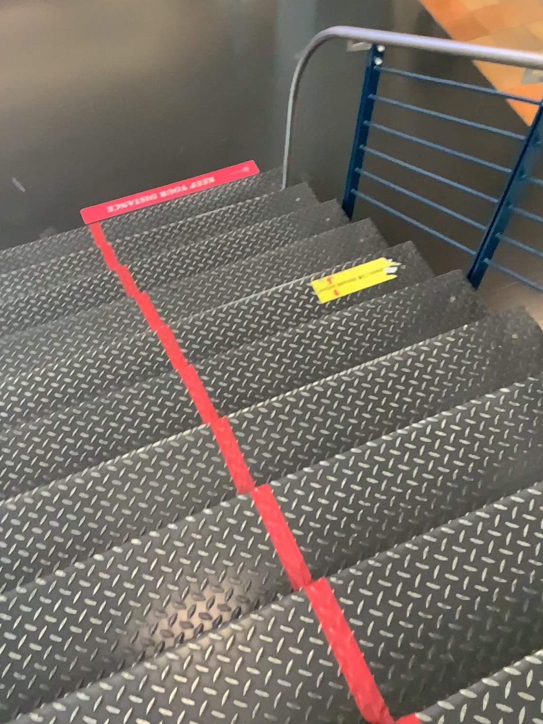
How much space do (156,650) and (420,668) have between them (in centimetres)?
52

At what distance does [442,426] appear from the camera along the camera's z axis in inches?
78.5

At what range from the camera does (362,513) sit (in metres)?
1.83

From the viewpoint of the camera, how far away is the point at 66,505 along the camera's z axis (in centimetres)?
201

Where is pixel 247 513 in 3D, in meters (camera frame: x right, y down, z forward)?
(-0.06, 0.36, 1.85)

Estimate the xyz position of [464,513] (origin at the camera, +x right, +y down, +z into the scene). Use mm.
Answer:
(427, 334, 1717)

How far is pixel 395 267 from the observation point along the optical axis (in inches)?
113

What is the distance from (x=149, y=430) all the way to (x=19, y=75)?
128 inches

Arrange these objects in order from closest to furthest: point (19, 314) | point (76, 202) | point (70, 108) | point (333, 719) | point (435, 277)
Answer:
point (333, 719), point (435, 277), point (19, 314), point (76, 202), point (70, 108)

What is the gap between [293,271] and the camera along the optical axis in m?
3.03

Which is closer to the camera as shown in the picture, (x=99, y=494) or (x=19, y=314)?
(x=99, y=494)

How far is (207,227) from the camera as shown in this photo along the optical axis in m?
3.54

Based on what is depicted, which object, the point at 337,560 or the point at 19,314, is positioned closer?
the point at 337,560

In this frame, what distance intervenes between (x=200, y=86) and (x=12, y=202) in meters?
1.37

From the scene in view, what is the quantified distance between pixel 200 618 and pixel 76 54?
4081 millimetres

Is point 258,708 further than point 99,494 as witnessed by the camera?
No

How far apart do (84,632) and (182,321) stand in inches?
51.9

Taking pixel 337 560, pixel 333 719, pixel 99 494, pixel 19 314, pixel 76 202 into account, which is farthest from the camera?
pixel 76 202

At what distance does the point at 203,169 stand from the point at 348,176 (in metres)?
0.81

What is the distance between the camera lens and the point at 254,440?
2.10 metres

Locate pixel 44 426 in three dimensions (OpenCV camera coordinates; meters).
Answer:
(-0.69, 0.19, 2.35)

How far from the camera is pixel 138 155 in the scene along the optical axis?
429cm

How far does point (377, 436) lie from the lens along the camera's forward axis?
2018mm
